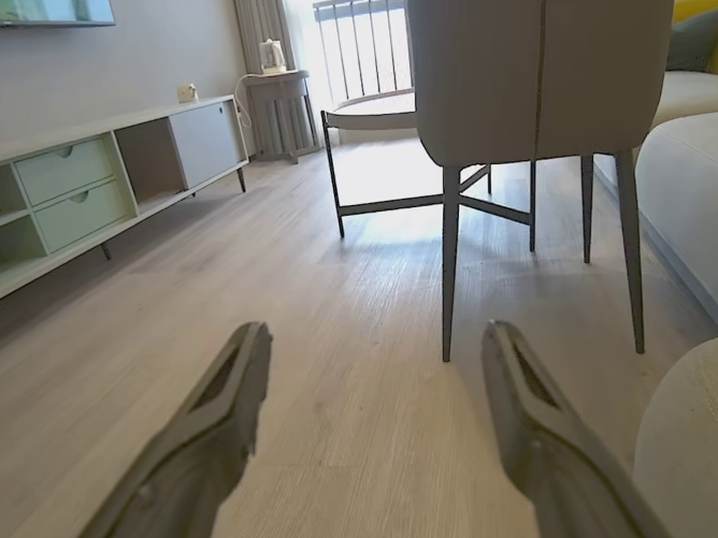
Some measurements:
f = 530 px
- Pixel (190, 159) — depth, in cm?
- 250.3 cm from the camera.
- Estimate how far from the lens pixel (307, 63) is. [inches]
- Its depth is about 162.6 in.
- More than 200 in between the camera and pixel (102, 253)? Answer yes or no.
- no
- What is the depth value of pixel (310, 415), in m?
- 1.051 m or so.
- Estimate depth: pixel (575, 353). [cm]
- Depth: 109.1 cm.
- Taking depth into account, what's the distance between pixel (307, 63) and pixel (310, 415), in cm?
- It comes to 362.9 cm.
